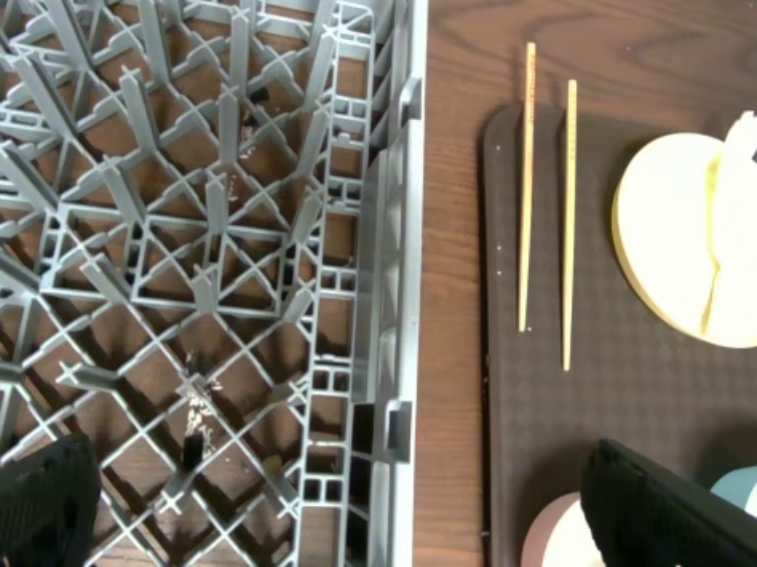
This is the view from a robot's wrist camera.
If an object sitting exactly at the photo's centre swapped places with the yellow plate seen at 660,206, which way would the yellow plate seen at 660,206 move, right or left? left
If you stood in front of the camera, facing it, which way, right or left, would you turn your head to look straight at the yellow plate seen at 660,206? left
